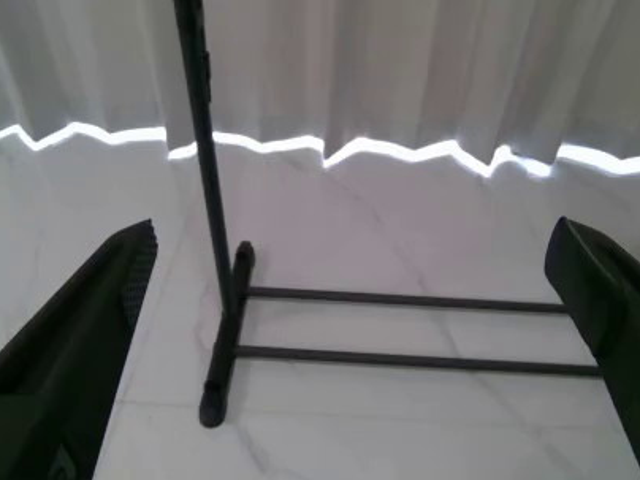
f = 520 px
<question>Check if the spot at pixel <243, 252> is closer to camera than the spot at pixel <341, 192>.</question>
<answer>yes</answer>
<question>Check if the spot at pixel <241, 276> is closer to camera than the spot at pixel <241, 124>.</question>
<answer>yes</answer>
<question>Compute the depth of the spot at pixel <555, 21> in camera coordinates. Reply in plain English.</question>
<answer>1.19 m from the camera.</answer>
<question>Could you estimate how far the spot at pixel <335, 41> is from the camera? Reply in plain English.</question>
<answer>I'd estimate 1.22 m.</answer>
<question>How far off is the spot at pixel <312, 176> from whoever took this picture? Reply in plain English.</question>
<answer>Maybe 1.33 m.</answer>
